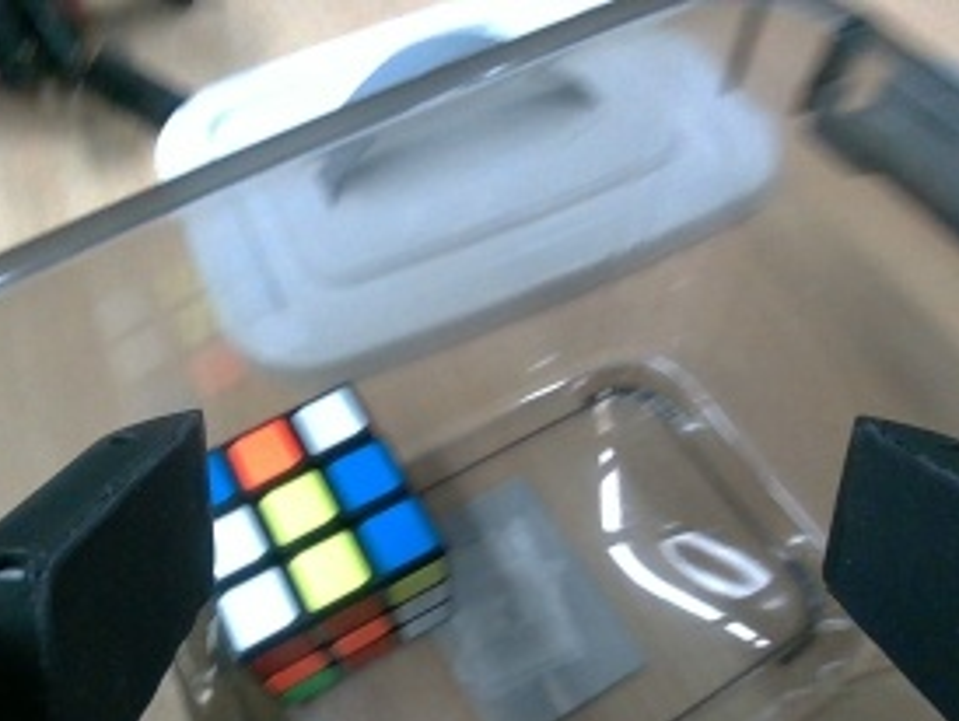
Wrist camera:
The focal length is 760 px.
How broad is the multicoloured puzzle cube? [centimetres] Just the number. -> 5.5
